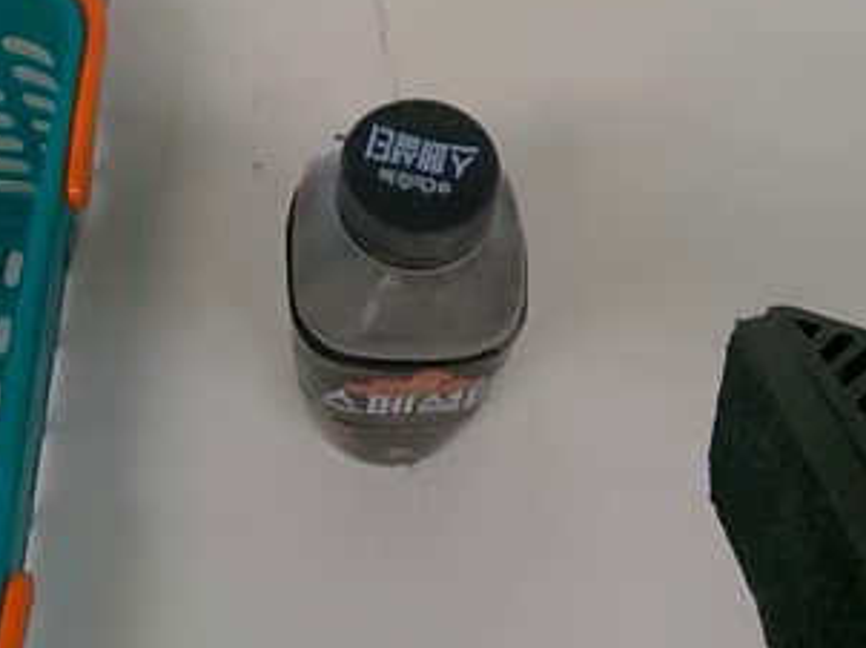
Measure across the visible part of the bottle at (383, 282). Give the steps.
True span ≈ 6.4 cm
Edge pixels: (288, 282), (526, 282)
Span in pixels = 526 - 288 = 238 px
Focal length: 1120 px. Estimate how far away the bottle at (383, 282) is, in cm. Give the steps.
Depth = focal length * true span / span in pixels = 1120 * 6.4 / 238 = 30.1 cm
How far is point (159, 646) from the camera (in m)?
0.38
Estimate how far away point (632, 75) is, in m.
0.49
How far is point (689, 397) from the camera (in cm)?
42.5
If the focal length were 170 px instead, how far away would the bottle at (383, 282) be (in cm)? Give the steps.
Depth = focal length * true span / span in pixels = 170 * 6.4 / 238 = 4.6 cm
